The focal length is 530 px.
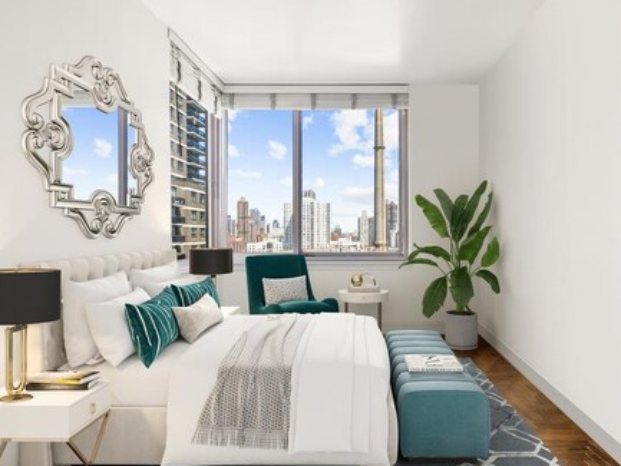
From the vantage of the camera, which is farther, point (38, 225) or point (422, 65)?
point (422, 65)

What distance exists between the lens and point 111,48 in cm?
358

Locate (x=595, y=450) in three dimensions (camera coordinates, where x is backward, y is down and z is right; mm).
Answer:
(-2842, 1209, 1584)

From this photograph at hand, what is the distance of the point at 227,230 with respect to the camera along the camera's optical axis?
21.1ft

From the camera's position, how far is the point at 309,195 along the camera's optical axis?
6.45 metres

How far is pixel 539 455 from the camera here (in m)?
2.81

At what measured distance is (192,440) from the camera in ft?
8.79

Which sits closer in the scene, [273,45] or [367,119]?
[273,45]

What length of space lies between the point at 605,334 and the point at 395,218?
3.68 m

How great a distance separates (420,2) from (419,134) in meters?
2.31

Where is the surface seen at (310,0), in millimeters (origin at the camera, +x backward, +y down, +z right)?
(-3893, -1706, 6)

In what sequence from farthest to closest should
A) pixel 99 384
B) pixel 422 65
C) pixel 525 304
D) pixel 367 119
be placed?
pixel 367 119 > pixel 422 65 > pixel 525 304 > pixel 99 384

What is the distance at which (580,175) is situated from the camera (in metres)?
3.20

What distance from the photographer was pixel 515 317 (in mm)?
4646

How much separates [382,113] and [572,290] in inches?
143

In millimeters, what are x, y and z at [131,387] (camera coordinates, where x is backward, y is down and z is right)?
(-2815, 789, -906)

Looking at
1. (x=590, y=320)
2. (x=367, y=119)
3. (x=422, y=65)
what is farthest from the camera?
(x=367, y=119)

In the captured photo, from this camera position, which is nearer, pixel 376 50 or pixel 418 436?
pixel 418 436

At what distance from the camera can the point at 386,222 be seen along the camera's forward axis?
21.0 ft

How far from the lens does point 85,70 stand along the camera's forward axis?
3234 mm

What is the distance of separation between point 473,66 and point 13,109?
4262 millimetres

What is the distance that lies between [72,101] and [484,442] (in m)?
2.91

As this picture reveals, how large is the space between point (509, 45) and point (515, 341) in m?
2.68
